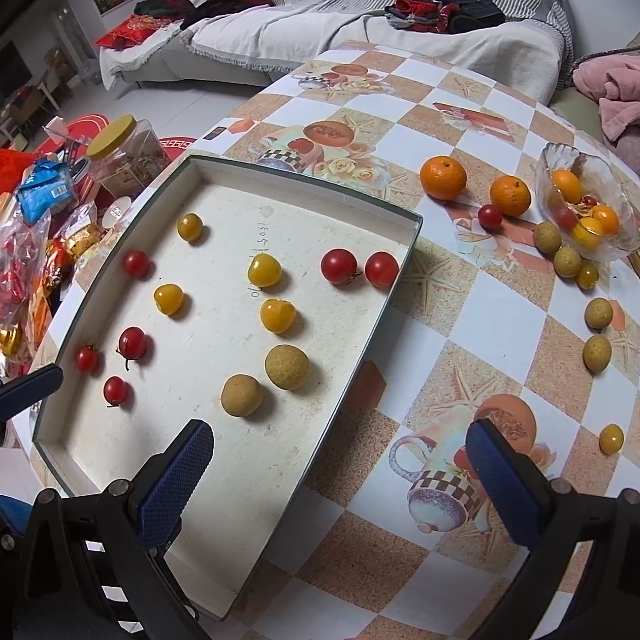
Could you tell me the width of the red cherry tomato at column 339, row 263? Use cm. Roughly is fine.
-> 2 centimetres
Find the real distance, not the image one, between the red cherry tomato at column 339, row 263 and the yellow cherry tomato at column 265, row 270.
A) 31 centimetres B) 5 centimetres C) 9 centimetres D) 16 centimetres
-> B
